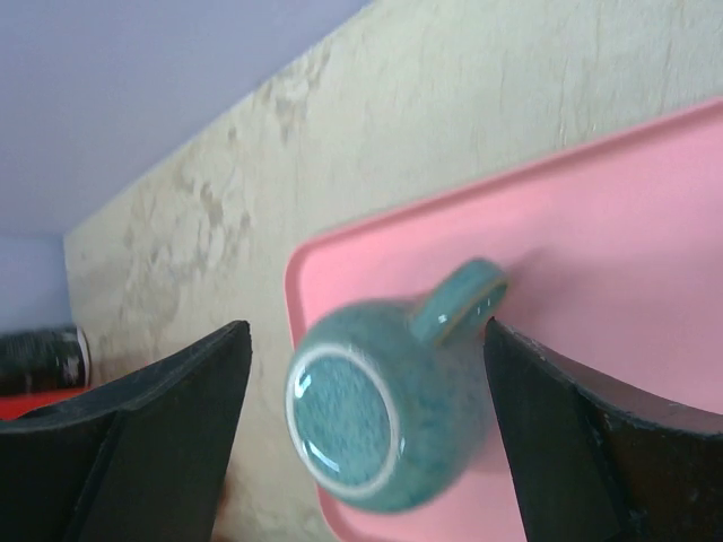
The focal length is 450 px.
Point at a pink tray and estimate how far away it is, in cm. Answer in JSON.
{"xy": [606, 230], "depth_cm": 21.1}
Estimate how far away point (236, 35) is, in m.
0.310
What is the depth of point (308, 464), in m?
0.223
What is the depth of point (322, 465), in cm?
21.6
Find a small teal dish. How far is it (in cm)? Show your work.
Location: (388, 395)
Opposite edges: (378, 300), (446, 487)
Size in pixels = sqrt((446 - 378)^2 + (487 - 300)^2) = 199 px
True size ≈ 9.0 cm
Distance = focal length * true size / size in pixels = 450 * 9.0 / 199 = 20.4 cm
